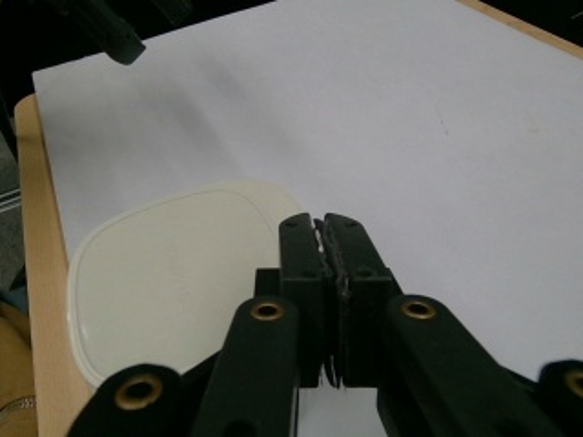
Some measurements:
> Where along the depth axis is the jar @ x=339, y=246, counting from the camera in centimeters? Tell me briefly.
No jar in view, so I can't say.
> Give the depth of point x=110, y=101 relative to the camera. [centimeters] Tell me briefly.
About 40.2 centimetres from the camera.
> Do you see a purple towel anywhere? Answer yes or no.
No
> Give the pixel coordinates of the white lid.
x=172, y=274
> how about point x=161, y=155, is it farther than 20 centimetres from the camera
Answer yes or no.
Yes
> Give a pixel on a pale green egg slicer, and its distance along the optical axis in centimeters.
I don't see a pale green egg slicer.
